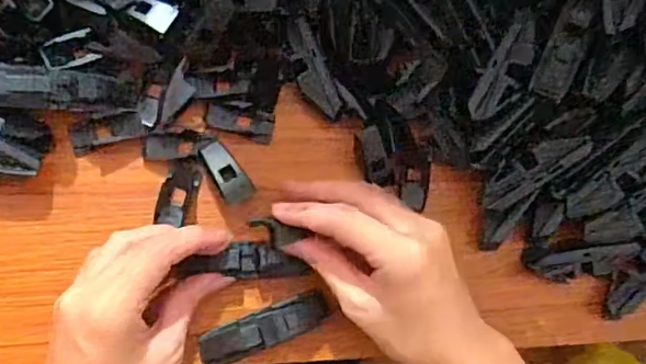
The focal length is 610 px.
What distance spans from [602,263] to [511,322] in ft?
0.22

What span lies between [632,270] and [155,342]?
0.935ft

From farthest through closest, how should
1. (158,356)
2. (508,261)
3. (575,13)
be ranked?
(508,261) → (575,13) → (158,356)

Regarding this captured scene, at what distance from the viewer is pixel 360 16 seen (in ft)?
1.20

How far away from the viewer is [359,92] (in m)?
0.37

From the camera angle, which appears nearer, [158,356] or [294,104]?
[158,356]

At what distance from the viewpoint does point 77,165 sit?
13.58 inches

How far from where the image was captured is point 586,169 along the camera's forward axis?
365mm

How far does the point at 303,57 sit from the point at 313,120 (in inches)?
1.48

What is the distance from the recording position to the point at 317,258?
321 mm

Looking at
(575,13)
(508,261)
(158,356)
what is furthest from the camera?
(508,261)

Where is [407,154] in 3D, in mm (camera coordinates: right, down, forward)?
(52, -17, 374)

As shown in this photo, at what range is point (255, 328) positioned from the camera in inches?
12.88

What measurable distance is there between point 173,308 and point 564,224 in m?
0.23

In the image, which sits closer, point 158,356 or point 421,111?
point 158,356

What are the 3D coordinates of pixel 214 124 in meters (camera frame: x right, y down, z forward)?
(-0.064, -0.034, 0.361)

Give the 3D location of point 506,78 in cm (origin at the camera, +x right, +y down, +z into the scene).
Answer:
(10.5, -6.0, 35.3)

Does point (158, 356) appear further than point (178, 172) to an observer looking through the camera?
No

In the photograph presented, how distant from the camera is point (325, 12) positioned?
364 mm

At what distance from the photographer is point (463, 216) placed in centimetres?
36.8

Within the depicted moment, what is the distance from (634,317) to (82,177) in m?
0.34

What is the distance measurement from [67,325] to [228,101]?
15.2 centimetres

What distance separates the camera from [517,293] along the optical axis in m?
0.38
